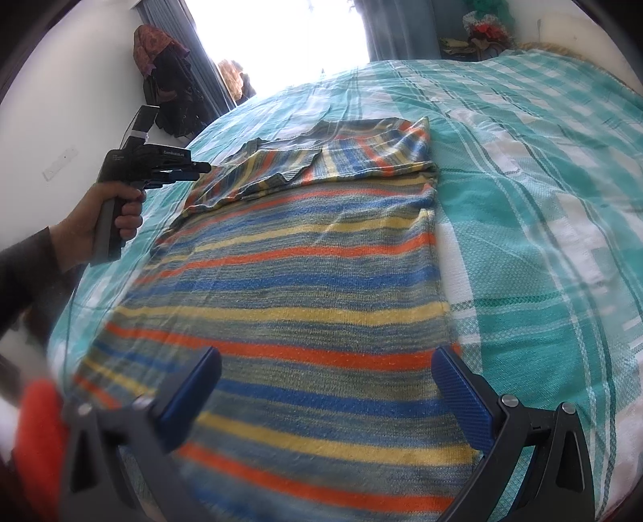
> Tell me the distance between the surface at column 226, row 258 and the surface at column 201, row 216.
The distance is about 13.0 cm.
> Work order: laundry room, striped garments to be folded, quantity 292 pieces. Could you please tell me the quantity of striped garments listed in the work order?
The work order lists 292 pieces.
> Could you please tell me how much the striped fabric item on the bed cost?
I'm sorry, but the photo doesn't show what it cost, so I can't tell.
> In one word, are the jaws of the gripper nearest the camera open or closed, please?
Open
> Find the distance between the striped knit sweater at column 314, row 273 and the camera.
Roughly 16.4 cm from the viewpoint.
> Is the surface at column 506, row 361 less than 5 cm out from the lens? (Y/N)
N
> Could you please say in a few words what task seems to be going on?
Folding a striped garment on a bed
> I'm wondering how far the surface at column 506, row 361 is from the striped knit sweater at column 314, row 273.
12.9 cm
